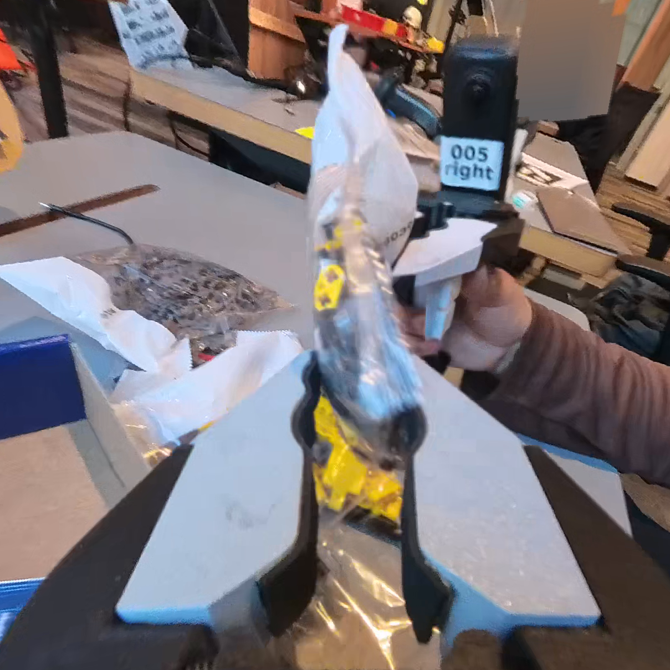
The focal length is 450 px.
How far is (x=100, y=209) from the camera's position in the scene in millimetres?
530

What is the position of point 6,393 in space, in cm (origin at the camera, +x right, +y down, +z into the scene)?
(-17.1, 3.4, 24.3)

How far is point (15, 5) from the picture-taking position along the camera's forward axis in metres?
1.754

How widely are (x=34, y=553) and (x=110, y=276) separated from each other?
207 mm

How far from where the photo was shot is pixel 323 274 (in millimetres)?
118

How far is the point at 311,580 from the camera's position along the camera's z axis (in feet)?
0.241

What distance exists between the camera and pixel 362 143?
0.140 m

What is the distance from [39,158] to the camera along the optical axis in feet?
1.981

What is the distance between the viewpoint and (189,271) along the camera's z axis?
40.1cm

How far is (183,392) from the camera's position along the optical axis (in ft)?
0.872

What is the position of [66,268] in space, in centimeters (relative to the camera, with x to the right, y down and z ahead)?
(-17.4, -3.9, 31.5)

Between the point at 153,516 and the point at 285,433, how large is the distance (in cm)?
3.0

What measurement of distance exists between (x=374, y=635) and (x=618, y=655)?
0.190m

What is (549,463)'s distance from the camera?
0.276 feet

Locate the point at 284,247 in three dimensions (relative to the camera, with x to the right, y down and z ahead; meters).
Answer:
(-0.058, -0.098, 0.566)
